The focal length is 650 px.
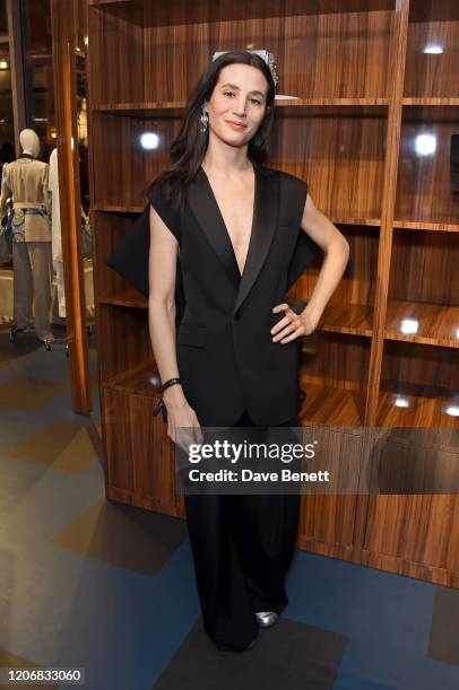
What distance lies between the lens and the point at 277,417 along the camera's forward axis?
6.62 ft

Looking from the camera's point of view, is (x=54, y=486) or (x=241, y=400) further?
(x=54, y=486)

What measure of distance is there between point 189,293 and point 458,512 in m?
1.31

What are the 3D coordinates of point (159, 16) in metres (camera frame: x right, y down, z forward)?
(-0.29, -1.35, 2.66)

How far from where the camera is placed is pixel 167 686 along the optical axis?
1.97 m

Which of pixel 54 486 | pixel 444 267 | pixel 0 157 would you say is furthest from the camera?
pixel 0 157

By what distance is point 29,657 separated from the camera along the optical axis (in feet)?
6.77

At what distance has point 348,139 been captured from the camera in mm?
2589

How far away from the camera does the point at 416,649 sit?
214cm

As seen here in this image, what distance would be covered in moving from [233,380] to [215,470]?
330mm

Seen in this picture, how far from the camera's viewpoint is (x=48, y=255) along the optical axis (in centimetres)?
518

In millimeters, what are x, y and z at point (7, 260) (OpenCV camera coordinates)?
(-1841, -703, 5358)

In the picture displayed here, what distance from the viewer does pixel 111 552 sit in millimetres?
2622

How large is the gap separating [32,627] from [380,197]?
6.70 feet

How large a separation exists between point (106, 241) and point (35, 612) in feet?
4.81

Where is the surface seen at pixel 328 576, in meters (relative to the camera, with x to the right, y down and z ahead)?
(0.38, 0.90, 2.51)

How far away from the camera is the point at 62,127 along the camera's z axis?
3436 mm

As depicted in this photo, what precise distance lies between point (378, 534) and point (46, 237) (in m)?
3.62

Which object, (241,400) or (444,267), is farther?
(444,267)

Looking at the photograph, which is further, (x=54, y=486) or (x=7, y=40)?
(x=7, y=40)

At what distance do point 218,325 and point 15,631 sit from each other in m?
1.26

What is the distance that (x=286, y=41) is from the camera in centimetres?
257

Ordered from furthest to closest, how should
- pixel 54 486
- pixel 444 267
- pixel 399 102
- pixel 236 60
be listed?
pixel 54 486, pixel 444 267, pixel 399 102, pixel 236 60
